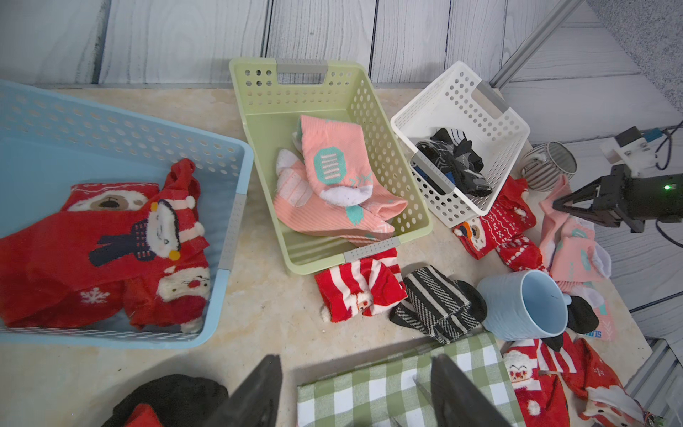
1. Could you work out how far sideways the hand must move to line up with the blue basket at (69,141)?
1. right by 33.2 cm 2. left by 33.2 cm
2
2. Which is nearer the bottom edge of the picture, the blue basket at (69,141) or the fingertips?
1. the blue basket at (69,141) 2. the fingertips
2
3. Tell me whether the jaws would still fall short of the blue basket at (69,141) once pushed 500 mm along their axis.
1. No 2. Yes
1
